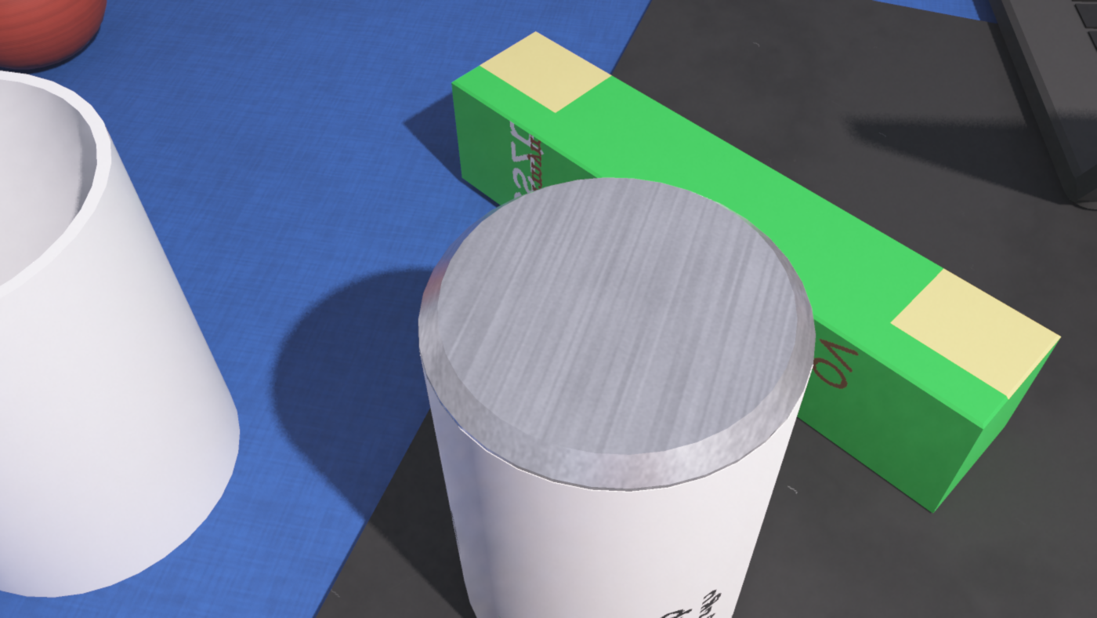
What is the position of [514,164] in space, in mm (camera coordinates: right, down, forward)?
(-11, -48, 330)

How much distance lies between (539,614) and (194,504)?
115 millimetres

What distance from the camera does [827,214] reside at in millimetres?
286

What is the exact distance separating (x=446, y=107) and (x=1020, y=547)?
0.257 metres

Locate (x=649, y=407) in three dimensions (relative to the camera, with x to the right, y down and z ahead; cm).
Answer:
(1.7, 1.7, 16.7)

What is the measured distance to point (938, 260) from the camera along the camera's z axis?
1.096 ft

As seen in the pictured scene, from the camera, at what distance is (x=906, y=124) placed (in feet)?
1.243

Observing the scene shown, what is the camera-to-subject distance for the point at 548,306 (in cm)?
18.1

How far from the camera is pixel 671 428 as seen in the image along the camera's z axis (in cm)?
16.4

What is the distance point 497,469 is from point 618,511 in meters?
0.022

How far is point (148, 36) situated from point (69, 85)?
4.2cm

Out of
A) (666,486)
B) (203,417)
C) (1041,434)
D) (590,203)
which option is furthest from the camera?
(1041,434)

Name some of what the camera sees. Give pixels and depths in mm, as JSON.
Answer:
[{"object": "can", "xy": [612, 398], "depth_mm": 168}]

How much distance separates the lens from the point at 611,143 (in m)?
0.308

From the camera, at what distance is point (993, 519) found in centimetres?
27.3

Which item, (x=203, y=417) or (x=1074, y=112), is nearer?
(x=203, y=417)

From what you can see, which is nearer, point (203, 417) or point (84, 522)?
point (84, 522)

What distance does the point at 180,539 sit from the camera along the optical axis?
274mm
